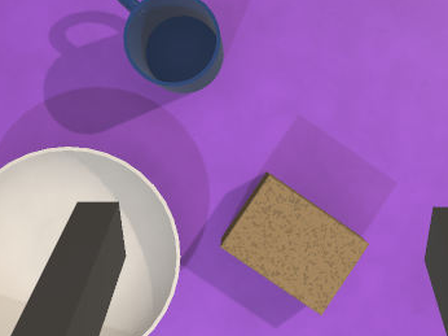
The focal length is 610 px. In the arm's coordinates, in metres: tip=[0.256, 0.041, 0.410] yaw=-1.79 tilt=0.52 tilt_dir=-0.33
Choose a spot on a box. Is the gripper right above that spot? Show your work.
Box: at (293, 243)
Where the gripper would land: (251, 159)
Offset right in the image ≈ 0.035 m
Offset up in the image ≈ -0.067 m
Image right, in the arm's axes = (cos(yaw), sin(yaw)) = (cos(-1.79), sin(-1.79)) = (-0.217, -0.976)
Image up, in the arm's axes = (-sin(yaw), cos(yaw)) = (0.976, -0.217)
Move = offset right × image right + offset up × image up = 0.035 × (-0.217, -0.976) + (-0.067) × (0.976, -0.217) = (-0.073, -0.020) m
New position = tip + move = (0.256, 0.041) + (-0.073, -0.020) = (0.183, 0.021) m
Length of the move = √((-0.073)² + (-0.020)²) = 0.076 m
Lined up (within 0.02 m)? 0.076 ≥ 0.02, so no
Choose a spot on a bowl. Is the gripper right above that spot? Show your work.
Bowl: at (31, 226)
Where the gripper would land: (251, 159)
Offset right in the image ≈ -0.191 m
Offset up in the image ≈ -0.060 m
Image right, in the arm's axes = (cos(yaw), sin(yaw)) = (cos(-1.79), sin(-1.79)) = (-0.217, -0.976)
Image up, in the arm's axes = (-sin(yaw), cos(yaw)) = (0.976, -0.217)
Move = offset right × image right + offset up × image up = -0.191 × (-0.217, -0.976) + (-0.060) × (0.976, -0.217) = (-0.017, 0.199) m
New position = tip + move = (0.256, 0.041) + (-0.017, 0.199) = (0.239, 0.240) m
Length of the move = √((-0.017)² + 0.199²) = 0.200 m
Lined up (within 0.02 m)? 0.200 ≥ 0.02, so no
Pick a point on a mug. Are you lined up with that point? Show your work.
Mug: at (171, 39)
Where the gripper would land: (251, 159)
Offset right in the image ≈ -0.073 m
Offset up in the image ≈ 0.107 m
Image right, in the arm's axes = (cos(yaw), sin(yaw)) = (cos(-1.79), sin(-1.79)) = (-0.217, -0.976)
Image up, in the arm's axes = (-sin(yaw), cos(yaw)) = (0.976, -0.217)
Move = offset right × image right + offset up × image up = -0.073 × (-0.217, -0.976) + 0.107 × (0.976, -0.217) = (0.120, 0.048) m
New position = tip + move = (0.256, 0.041) + (0.120, 0.048) = (0.376, 0.089) m
Length of the move = √(0.120² + 0.048²) = 0.129 m
Lined up (within 0.02 m)? 0.129 ≥ 0.02, so no
